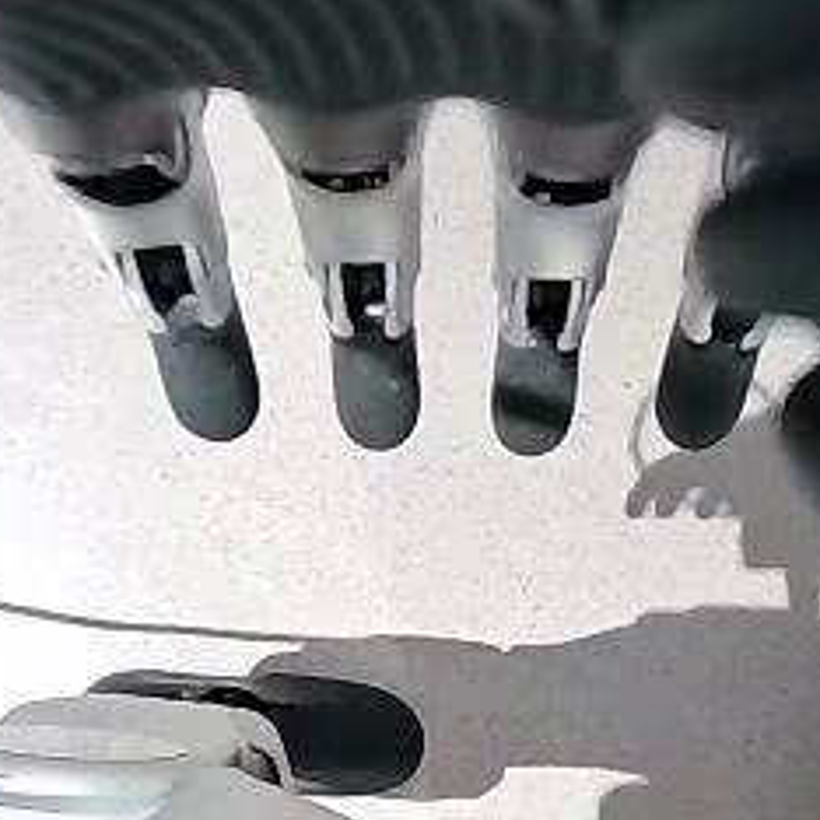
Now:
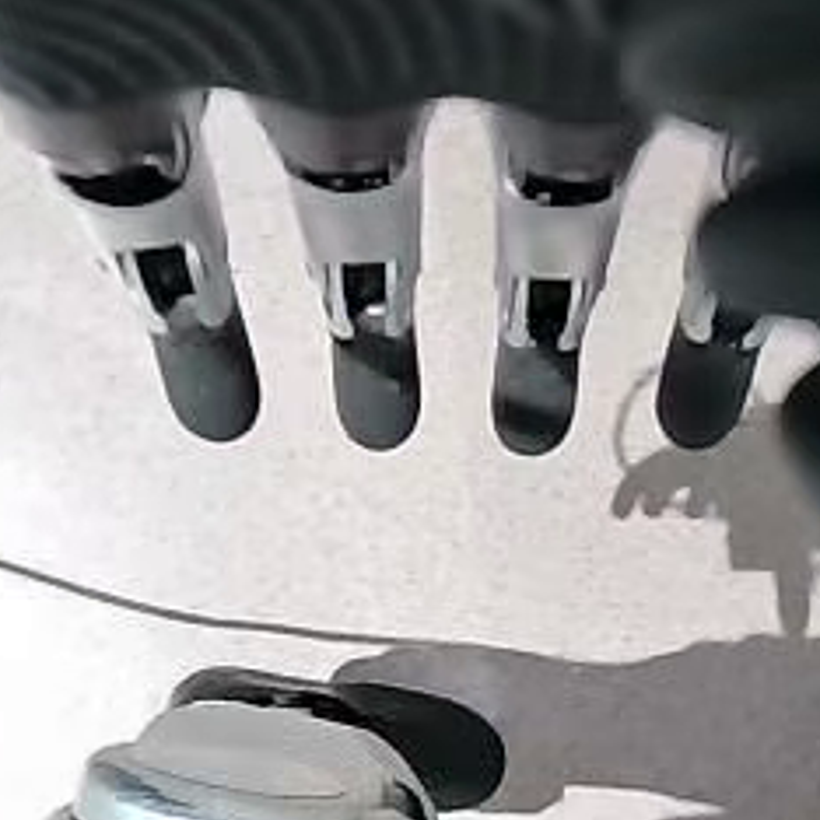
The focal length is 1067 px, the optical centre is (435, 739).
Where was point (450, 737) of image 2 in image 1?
[364, 720]
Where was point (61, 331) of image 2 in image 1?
out of view
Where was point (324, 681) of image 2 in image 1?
[240, 676]
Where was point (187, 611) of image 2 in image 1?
[88, 618]
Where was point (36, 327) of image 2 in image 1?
out of view
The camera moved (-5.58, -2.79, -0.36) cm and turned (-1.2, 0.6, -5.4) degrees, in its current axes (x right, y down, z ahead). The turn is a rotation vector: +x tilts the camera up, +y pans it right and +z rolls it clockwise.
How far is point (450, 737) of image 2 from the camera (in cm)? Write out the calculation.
Same point in image 1: (364, 720)
Lens distortion: small
Without the rotation = (364, 720) rotated by (1.2, -0.6, 5.4) degrees = (356, 691)
Shift in x = 356 − 450 = -94 px
Pixels from centre = 356 − 435 = -79 px
Depth = (focal length × move right − pixels from centre × move ahead) ÷ shift = (1067 × (-5.58) − (-79) × (-0.36)) ÷ (-94) = (-5953.86 − 28.44) ÷ (-94) = -5982.3 ÷ (-94) = 63.6 cm
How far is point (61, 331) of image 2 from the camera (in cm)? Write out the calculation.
Same point in image 1: out of view, so can't triangulate
Estimated depth ≈ 60.1 cm
